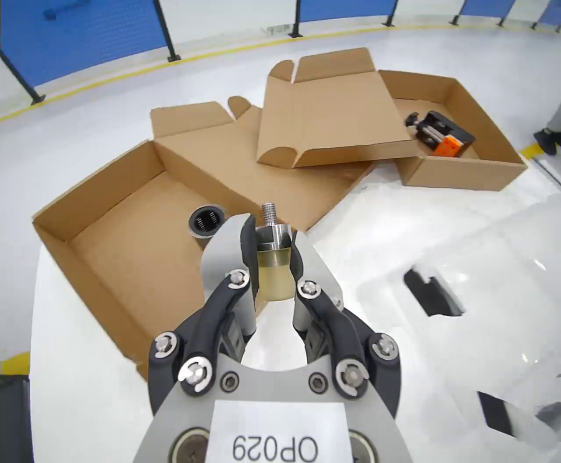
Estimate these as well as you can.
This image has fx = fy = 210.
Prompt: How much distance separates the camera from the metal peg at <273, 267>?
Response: around 14.3 cm

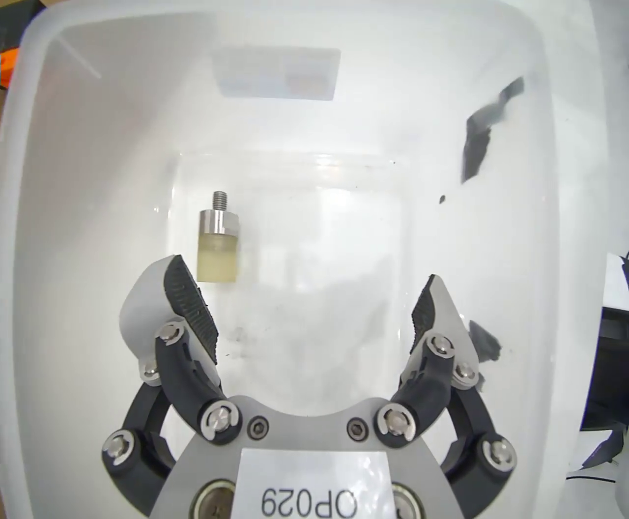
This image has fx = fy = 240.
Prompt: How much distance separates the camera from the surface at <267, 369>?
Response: around 16.7 cm

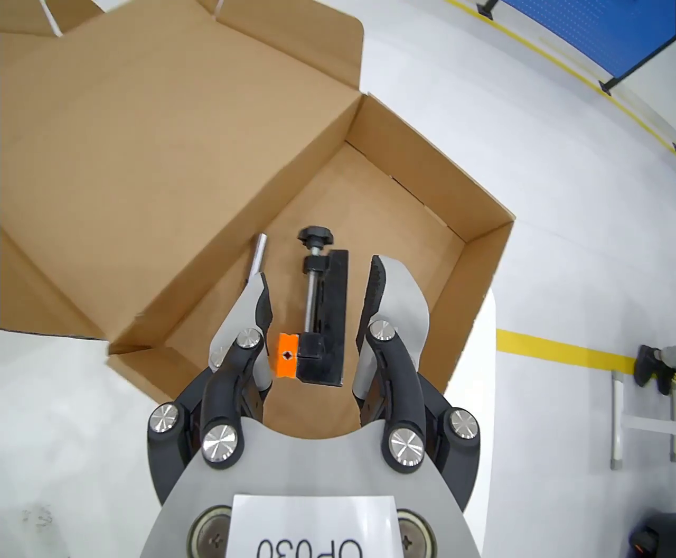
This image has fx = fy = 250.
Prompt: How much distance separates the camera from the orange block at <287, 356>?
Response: around 18.2 cm

